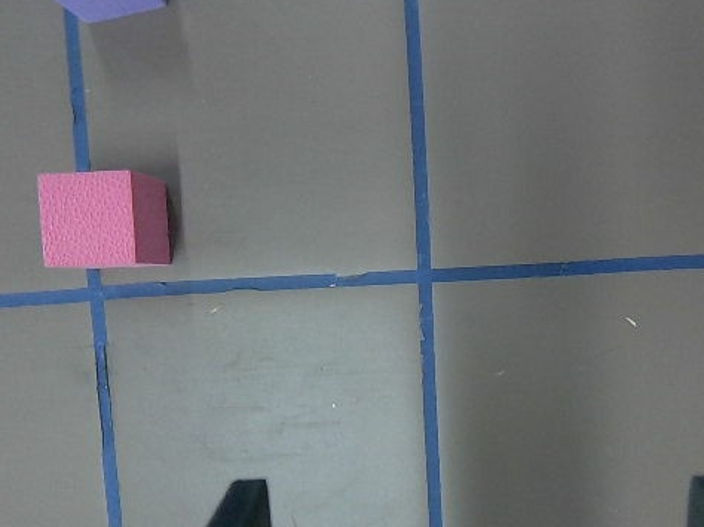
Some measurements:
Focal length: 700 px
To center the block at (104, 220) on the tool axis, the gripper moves 22.2 cm to the left and 4.4 cm up.
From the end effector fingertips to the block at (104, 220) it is 36.6 cm.
